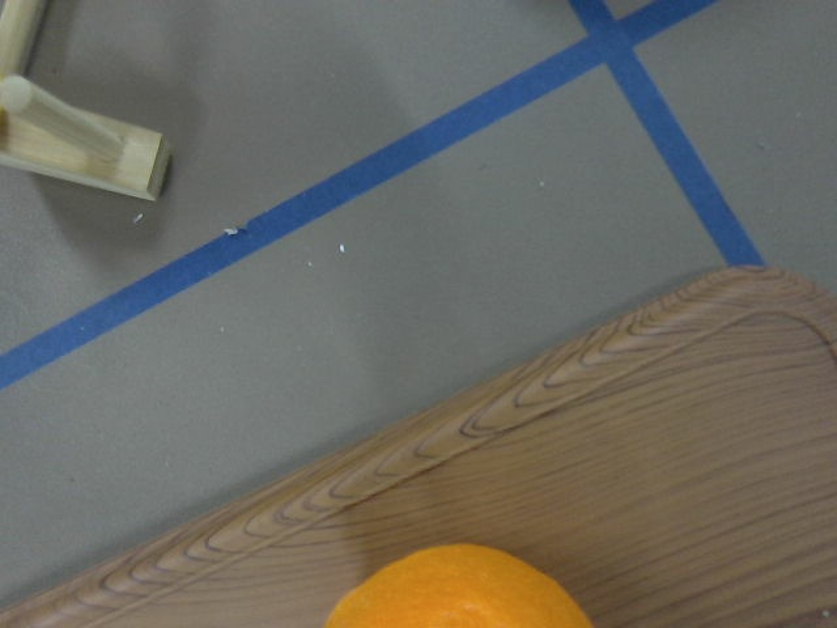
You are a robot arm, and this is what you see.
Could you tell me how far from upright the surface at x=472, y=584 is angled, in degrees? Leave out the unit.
14
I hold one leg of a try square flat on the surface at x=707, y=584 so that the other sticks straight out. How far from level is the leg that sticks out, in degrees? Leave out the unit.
90
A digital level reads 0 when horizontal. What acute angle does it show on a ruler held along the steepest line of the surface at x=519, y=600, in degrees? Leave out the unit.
71
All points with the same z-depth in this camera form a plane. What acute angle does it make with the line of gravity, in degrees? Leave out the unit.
85
